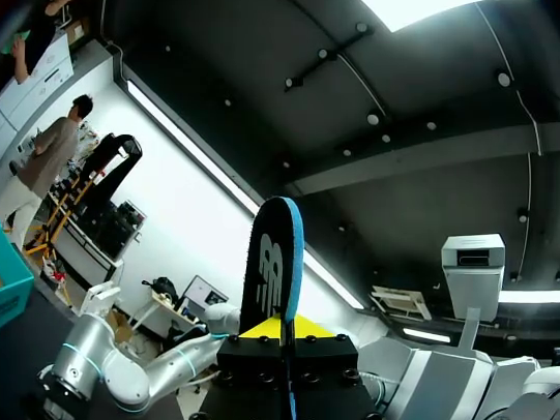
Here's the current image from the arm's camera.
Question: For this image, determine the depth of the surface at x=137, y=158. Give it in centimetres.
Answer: The depth is 188.2cm.

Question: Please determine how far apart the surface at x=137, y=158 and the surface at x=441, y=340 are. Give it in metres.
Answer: approx 5.668m

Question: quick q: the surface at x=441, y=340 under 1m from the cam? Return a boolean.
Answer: False

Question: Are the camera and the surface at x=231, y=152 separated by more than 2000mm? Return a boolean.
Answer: True

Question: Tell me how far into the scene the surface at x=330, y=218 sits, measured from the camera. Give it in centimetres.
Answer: The depth is 375.6cm.

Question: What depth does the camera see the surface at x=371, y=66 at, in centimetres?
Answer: Around 156.8cm.

